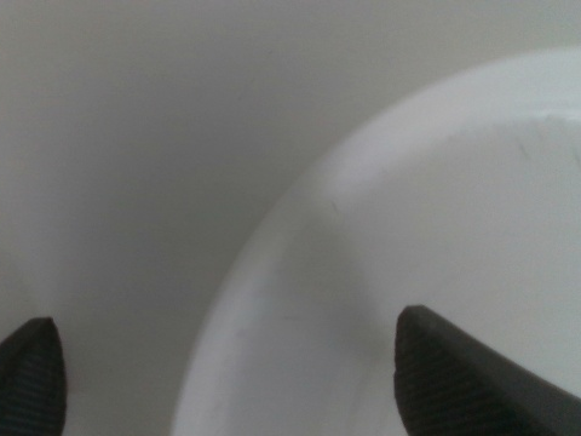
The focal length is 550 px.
Input: Aligning with the white bowl located at (408,267). Lateral correction? Vertical correction?
Output: right 48 mm, up 7 mm
Input: How far ahead of your fingertips is the white bowl located at (408,267), counting only the way the gripper faces?
Output: 32 mm
